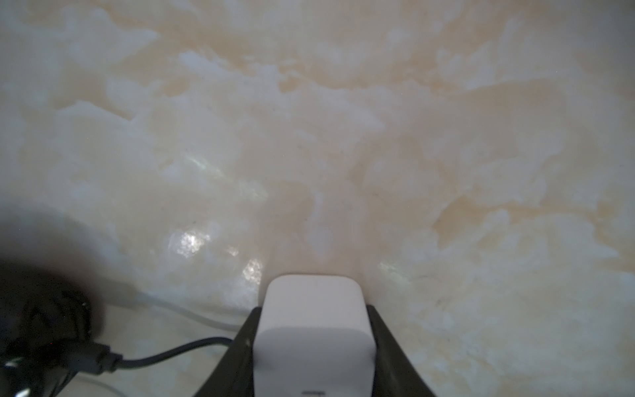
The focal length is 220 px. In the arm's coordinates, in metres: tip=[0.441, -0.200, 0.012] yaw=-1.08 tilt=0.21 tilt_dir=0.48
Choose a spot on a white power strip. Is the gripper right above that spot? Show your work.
White power strip: at (315, 330)
Where the gripper would land: (314, 319)
Offset right in the picture ≈ 0.000 m
Offset up in the picture ≈ 0.017 m (measured parallel to the ground, though from here the point appears below the landing spot)
Picture right, in the arm's axes = (cos(yaw), sin(yaw)) = (cos(-1.08), sin(-1.08)) = (0.471, -0.882)
Picture up, in the arm's axes = (-sin(yaw), cos(yaw)) = (0.882, 0.471)
Move = offset right × picture right + offset up × picture up = 0.000 × (0.471, -0.882) + 0.017 × (0.882, 0.471) = (0.015, 0.008) m
Goal = tip + move = (0.441, -0.200) + (0.015, 0.008) = (0.456, -0.192) m
Length of the move = √(0.015² + 0.008²) = 0.017 m
Lined up (within 0.02 m)? 0.017 < 0.02, so yes
